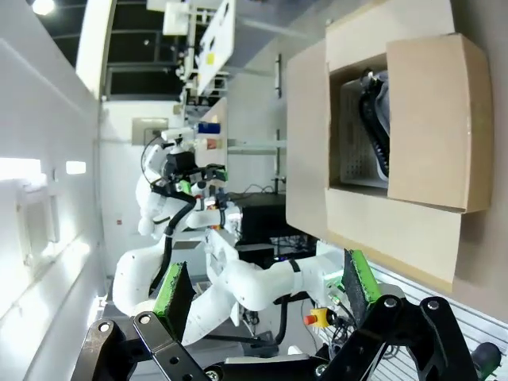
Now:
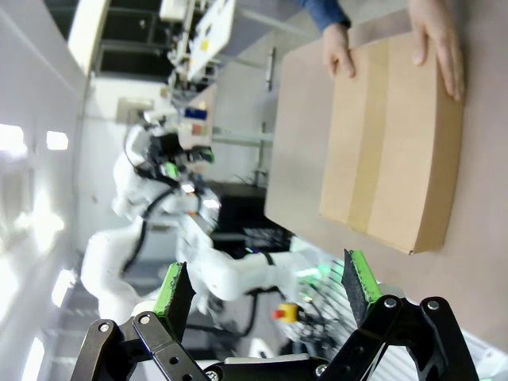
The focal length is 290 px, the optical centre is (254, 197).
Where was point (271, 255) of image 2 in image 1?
[296, 261]
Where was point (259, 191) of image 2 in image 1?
[280, 199]
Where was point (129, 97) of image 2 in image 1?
[143, 117]
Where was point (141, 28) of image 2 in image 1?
[147, 48]
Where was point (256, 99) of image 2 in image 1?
[268, 107]
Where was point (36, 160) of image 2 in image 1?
[57, 187]
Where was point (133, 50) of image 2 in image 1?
[141, 71]
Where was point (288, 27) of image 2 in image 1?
[291, 31]
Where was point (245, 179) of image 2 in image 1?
[265, 188]
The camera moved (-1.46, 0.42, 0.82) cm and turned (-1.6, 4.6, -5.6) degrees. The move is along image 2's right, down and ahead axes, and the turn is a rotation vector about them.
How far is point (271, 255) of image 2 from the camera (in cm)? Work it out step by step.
Same point in image 1: (296, 261)
Lens distortion: small
Corrected for the turn = (296, 261) rotated by (1.6, -4.6, 5.6) degrees = (266, 255)
Disparity in x = 266 - 271 = -5 px, too small to triangulate
Estimated depth: about 92.0 cm
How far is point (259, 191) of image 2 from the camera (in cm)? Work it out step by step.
Same point in image 1: (280, 199)
Lens distortion: small
Corrected for the turn = (280, 199) rotated by (1.6, -4.6, 5.6) degrees = (257, 192)
Disparity in x = 257 - 259 = -2 px, too small to triangulate
Estimated depth: about 227.6 cm
